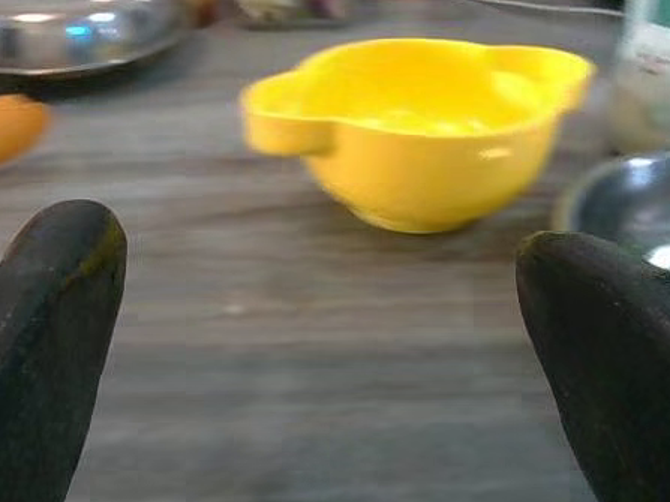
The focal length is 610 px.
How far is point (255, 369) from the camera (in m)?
0.198
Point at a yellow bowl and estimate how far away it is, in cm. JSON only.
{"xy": [450, 147], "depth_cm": 20.6}
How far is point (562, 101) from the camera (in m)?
0.242
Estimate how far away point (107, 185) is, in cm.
29.8
